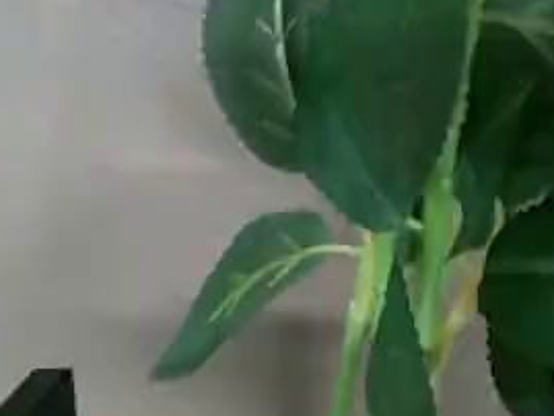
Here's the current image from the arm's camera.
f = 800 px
What distance separates point x=297, y=338 from the camera? Measure in centimetres. Digits only.
Answer:
21.1
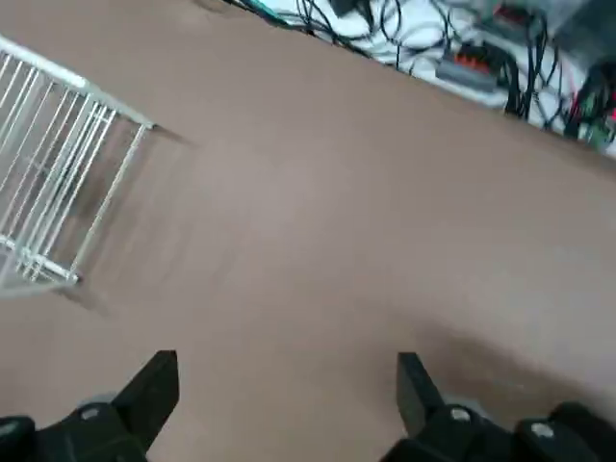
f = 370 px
What distance separates point x=501, y=77 from the camera? Measure in centimetres. Digits only.
Answer:
58.6
